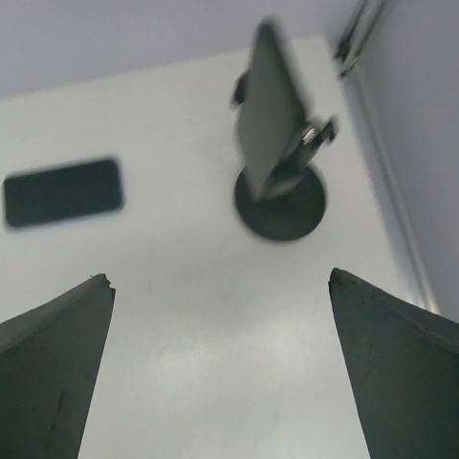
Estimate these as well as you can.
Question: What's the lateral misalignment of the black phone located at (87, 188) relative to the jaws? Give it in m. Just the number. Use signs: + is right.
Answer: -0.167

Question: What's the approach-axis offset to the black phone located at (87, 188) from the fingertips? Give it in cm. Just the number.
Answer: 25.3

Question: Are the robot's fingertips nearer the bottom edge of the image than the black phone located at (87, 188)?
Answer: yes

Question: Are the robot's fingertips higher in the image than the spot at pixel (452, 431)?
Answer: yes

